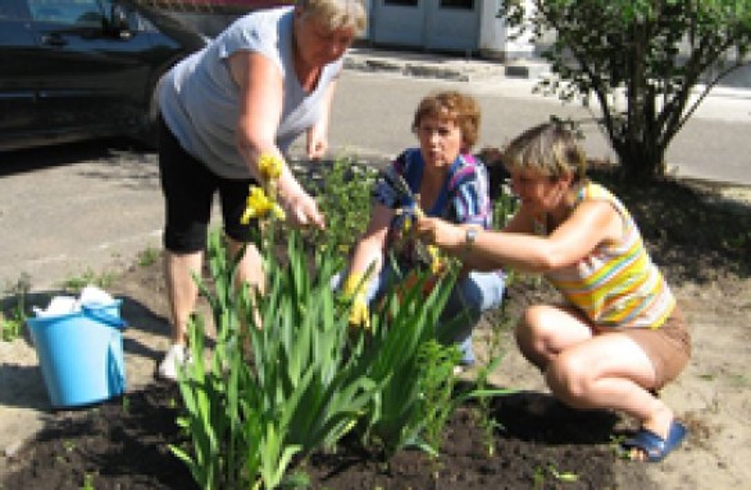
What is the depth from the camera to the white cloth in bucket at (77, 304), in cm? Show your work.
Edge pixels: (33, 311), (111, 294)
Real span parallel to the image plane ≈ 27.6 cm
Apparent span = √((111 - 33)² + (311 - 294)²) = 80 px
Focal length ≈ 940 px
Depth = focal length · real span / apparent span = 940 · 27.6 / 80 = 324.3 cm
